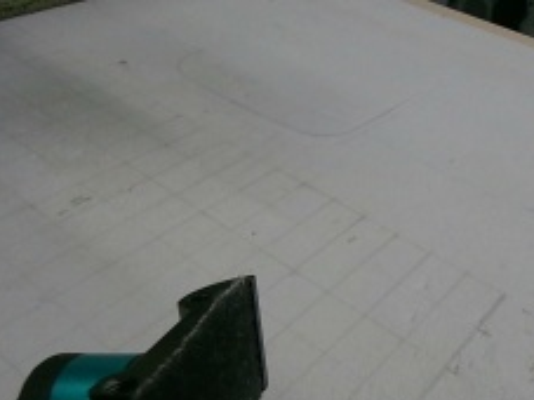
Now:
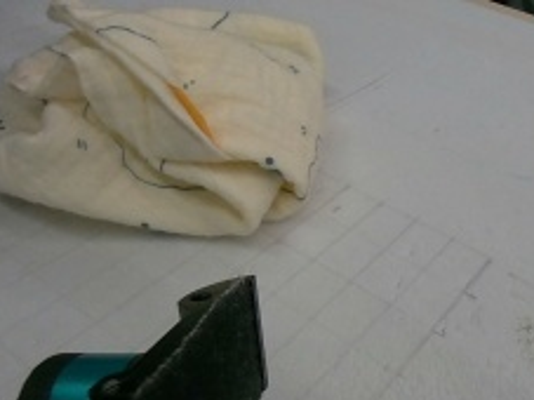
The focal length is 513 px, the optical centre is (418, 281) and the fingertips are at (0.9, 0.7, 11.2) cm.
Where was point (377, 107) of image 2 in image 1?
[393, 136]
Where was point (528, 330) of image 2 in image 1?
out of view
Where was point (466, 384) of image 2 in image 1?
out of view
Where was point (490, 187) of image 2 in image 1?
[504, 220]
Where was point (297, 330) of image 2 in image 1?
[311, 364]
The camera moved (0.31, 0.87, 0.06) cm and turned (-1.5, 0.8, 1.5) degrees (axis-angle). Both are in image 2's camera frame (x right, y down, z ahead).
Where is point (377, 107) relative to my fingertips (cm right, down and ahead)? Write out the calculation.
Match in image 1: (393, 136)
Lens distortion: small, but the shift is too small to rely on once the turn is undone
Depth ≈ 29.8 cm
Right of the camera = (x - centre x) × depth / focal length = (377 - 418) × 29.8 / 513 = -2.4 cm
Down from the camera = (y - centre y) × depth / focal length = (107 - 281) × 29.8 / 513 = -10.1 cm
From the fingertips = (right, down, depth) - fingertips = (-2.4, -10.1, 29.8) - (0.9, 0.7, 11.2) = (-3.3, -10.8, 18.6) cm
If I closed now, would that point be between the fingertips? no
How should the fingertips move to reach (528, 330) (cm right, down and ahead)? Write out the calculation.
Match in image 1: out of view, so can't triangulate
Depth ≈ 19.8 cm
Right of the camera = (x - centre x) × depth / focal length = (528 - 418) × 19.8 / 513 = 4.2 cm
Down from the camera = (y - centre y) × depth / focal length = (330 - 281) × 19.8 / 513 = 1.9 cm
From the fingertips = (right, down, depth) - fingertips = (4.2, 1.9, 19.8) - (0.9, 0.7, 11.2) = (3.3, 1.2, 8.6) cm
If I closed now, would that point be between the fingertips? no
